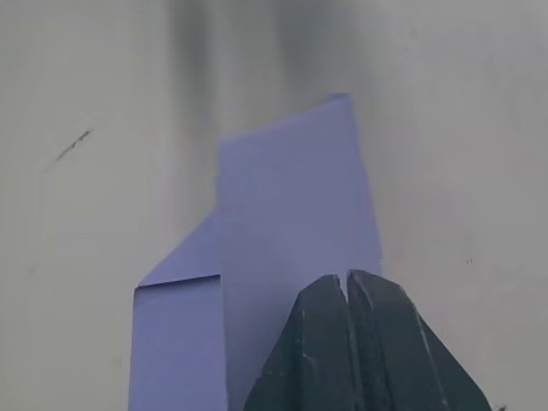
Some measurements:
Depth of the surface at (546, 95) minus depth of the surface at (58, 277), in metres? No need to be exact. Answer: 0.04 metres
Depth of the surface at (133, 169) minus depth of the surface at (324, 272), in metres? No need to be exact. Answer: 0.05 metres
Could you figure out which of the surface at (143, 400) and the surface at (43, 169) is farther away? Answer: the surface at (43, 169)
What's the 3D distance the surface at (43, 169) to the surface at (324, 272), in metres? No need to be exact. Answer: 0.11 metres
Tell me how far it is between the surface at (58, 277) and the surface at (133, 169). Report lengths in metres. No need to be exact. Answer: 0.04 metres
the depth at the surface at (427, 276), in metres? No need to be exact. Answer: 0.15 metres
Please give distance of the surface at (546, 95) from the surface at (143, 400). Report lengths in metres. No need to be exact. Answer: 0.18 metres
